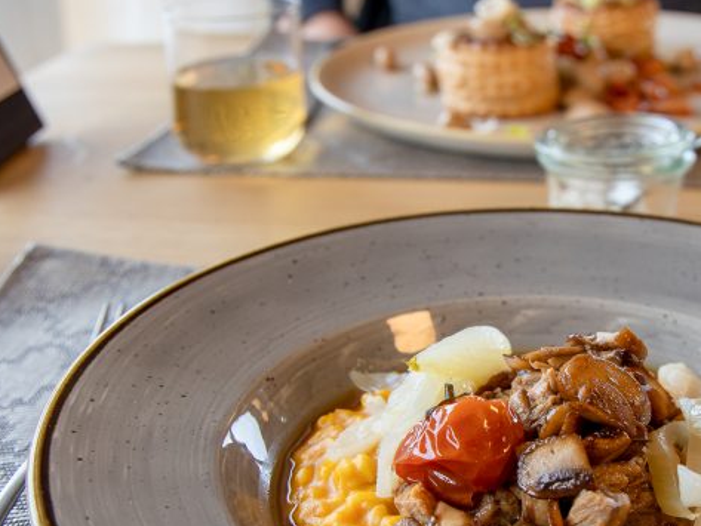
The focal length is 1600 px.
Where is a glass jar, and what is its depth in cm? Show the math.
Position in the image: (617, 163)
Edges: (540, 163), (695, 159)
Apparent span = √((695 − 540)² + (163 − 159)²) = 155 px
Actual span ≈ 6.2 cm
Depth = focal length × actual span / apparent span = 1600 × 6.2 / 155 = 64.0 cm
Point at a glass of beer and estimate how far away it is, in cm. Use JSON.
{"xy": [236, 76], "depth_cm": 72.9}
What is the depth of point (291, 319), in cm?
53.5
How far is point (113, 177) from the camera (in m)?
0.72
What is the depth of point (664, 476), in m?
0.49
